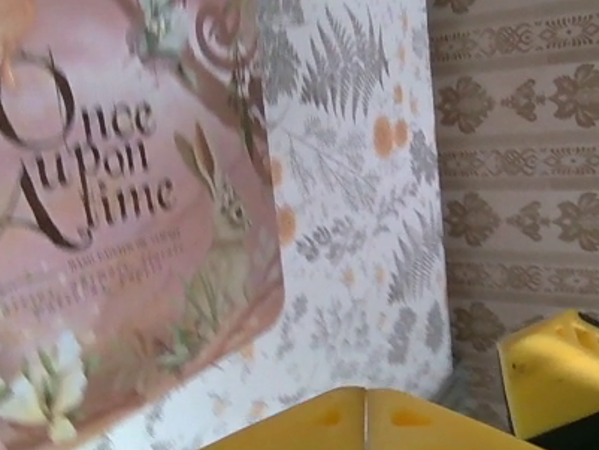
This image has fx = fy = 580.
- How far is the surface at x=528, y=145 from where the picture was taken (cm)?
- 65 cm
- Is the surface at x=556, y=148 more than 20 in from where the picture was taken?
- yes
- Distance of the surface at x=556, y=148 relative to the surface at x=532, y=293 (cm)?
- 18 cm
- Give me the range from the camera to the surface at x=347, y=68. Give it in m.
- 0.49 m
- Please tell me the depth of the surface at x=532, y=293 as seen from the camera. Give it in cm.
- 68 cm
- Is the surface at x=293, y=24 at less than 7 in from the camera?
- no
